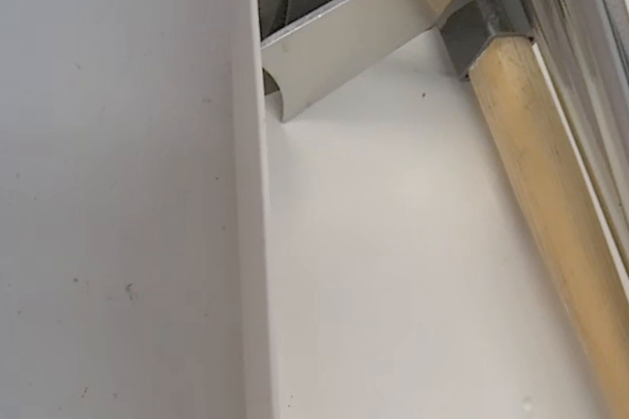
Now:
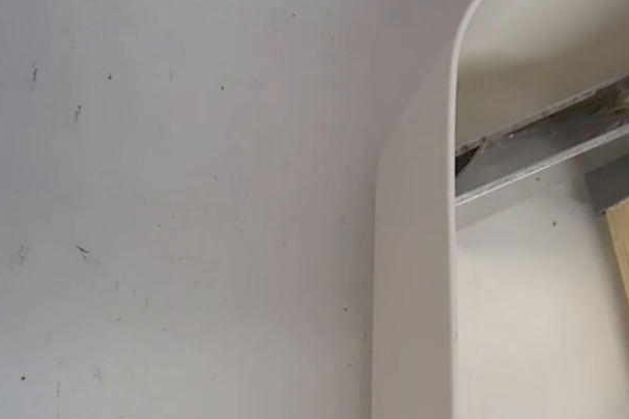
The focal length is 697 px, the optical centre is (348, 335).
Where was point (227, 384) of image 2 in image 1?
[103, 246]
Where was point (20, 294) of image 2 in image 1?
out of view
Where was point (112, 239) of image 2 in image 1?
out of view
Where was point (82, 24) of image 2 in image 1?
out of view
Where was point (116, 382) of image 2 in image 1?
out of view
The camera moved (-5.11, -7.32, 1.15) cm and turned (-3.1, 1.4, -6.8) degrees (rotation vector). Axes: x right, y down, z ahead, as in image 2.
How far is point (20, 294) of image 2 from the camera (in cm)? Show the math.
In image 1: out of view, so can't triangulate
Estimated depth: about 22.4 cm
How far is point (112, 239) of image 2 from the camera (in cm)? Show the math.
In image 1: out of view, so can't triangulate
Estimated depth: about 23.9 cm
